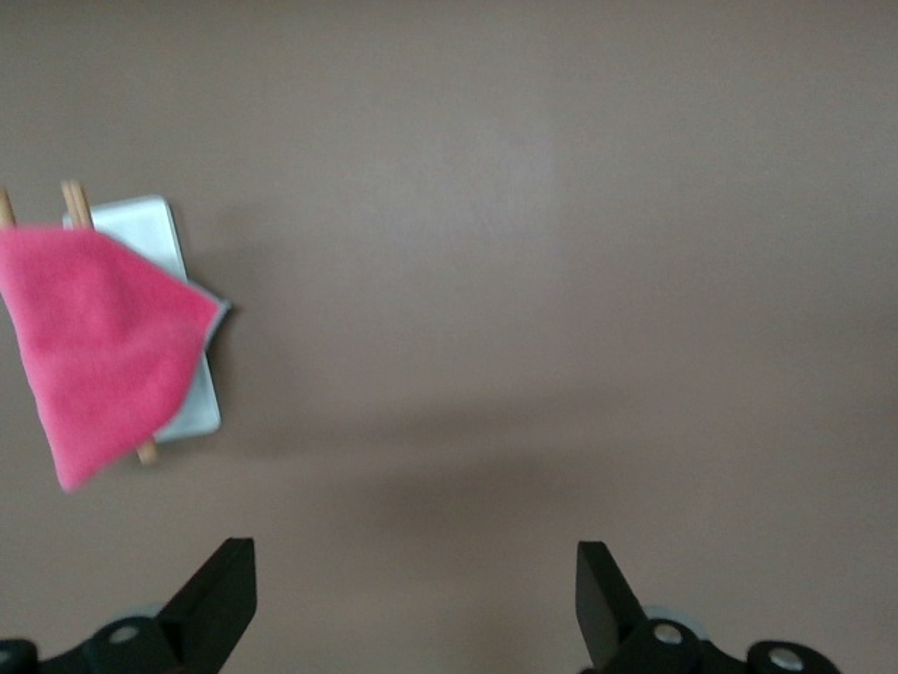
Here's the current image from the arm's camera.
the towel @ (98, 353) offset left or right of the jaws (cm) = 29.2 to the left
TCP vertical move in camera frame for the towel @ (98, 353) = up
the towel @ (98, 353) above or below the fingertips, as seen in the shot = above
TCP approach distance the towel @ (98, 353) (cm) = 29.7
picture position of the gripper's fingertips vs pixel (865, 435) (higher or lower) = lower
